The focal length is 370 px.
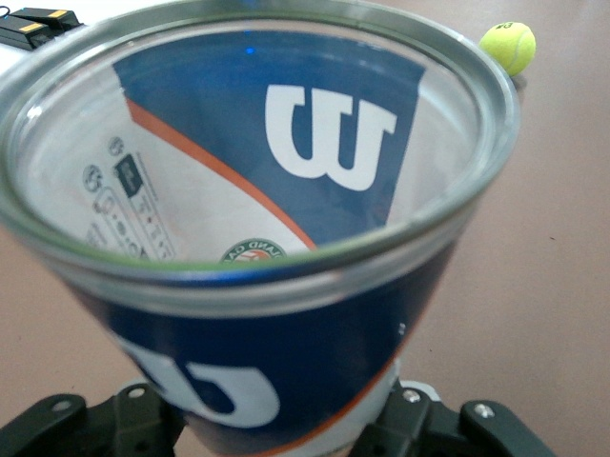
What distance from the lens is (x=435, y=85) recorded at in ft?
0.372

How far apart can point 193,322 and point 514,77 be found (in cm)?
56.9

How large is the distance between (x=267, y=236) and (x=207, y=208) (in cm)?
3.3

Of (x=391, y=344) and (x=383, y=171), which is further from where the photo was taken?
(x=383, y=171)

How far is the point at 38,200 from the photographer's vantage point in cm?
9.6

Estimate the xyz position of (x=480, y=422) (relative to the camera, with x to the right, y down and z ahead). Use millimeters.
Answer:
(46, 51, 98)

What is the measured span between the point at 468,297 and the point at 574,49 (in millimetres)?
506

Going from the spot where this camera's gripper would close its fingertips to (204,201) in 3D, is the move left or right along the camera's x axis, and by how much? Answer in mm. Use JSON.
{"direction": "left", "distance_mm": 37}

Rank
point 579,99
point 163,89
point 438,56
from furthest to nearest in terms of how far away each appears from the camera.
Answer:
1. point 579,99
2. point 163,89
3. point 438,56

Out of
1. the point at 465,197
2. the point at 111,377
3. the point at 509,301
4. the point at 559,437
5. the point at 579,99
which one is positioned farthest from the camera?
the point at 579,99

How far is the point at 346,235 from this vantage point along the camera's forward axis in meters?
0.171

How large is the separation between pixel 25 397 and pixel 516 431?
269 millimetres

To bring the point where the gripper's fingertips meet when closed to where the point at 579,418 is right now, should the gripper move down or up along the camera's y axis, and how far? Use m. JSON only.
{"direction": "down", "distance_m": 0.045}

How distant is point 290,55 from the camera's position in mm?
138

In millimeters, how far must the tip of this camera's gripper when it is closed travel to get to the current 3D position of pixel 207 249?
69

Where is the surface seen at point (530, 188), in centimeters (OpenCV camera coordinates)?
(21.0, -4.2, 34.5)

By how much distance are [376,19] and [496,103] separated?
0.054m

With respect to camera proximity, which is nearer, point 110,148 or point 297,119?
point 110,148

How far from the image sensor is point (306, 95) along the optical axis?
144 mm

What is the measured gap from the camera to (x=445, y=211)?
0.071 m

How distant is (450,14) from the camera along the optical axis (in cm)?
65.7

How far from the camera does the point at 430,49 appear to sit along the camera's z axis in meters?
0.113

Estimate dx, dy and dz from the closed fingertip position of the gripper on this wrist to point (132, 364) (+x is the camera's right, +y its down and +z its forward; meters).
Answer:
(-0.105, 0.024, 0.077)

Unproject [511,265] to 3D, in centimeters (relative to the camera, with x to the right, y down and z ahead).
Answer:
(15.9, 2.5, 28.7)

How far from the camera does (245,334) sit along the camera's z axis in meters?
0.066

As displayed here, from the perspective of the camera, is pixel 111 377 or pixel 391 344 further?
pixel 111 377

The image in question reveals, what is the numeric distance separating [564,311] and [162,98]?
0.285m
